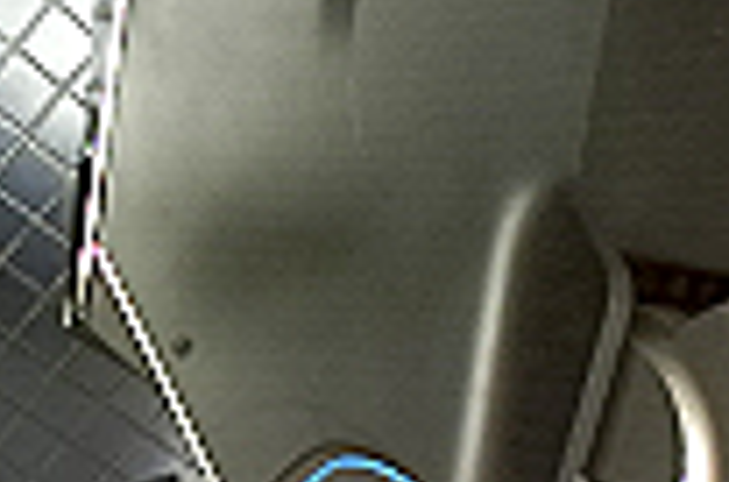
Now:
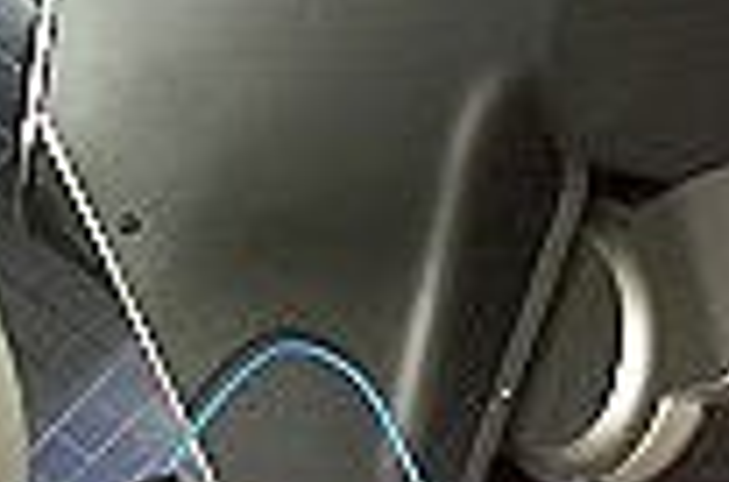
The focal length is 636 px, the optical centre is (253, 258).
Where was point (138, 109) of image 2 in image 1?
[188, 237]
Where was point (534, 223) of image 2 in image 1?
[582, 333]
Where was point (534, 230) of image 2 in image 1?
[582, 340]
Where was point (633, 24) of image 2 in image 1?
[661, 122]
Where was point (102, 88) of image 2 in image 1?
[155, 220]
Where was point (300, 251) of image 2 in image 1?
[349, 364]
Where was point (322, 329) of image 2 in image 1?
[375, 442]
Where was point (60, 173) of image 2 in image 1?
[116, 301]
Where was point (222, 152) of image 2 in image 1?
[271, 273]
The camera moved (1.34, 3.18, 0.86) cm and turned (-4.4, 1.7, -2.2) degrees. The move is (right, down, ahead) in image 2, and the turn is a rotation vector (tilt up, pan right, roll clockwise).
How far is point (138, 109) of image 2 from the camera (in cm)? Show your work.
Same point in image 1: (188, 237)
Lens distortion: small
Corrected for the turn = (188, 237) rotated by (4.4, -1.7, 2.2) degrees = (170, 185)
Disparity in y = 185 - 109 = 76 px
Pixels from centre = 185 - 258 = -73 px
Depth = (focal length × move down - pixels from centre × move ahead) / disparity = (636 × 3.18 - (-73) × 0.86) / 76 = (2022.48 - (-62.78)) / 76 = 2085.26 / 76 = 27.4 cm
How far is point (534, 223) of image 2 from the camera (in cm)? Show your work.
Same point in image 1: (582, 333)
Lens distortion: small
Corrected for the turn = (582, 333) rotated by (4.4, -1.7, 2.2) degrees = (554, 295)
Disparity in y = 295 - 223 = 72 px
Pixels from centre = 295 - 258 = 37 px
Depth = (focal length × move down - pixels from centre × move ahead) / disparity = (636 × 3.18 - 37 × 0.86) / 72 = (2022.48 - 31.82) / 72 = 1990.66 / 72 = 27.6 cm
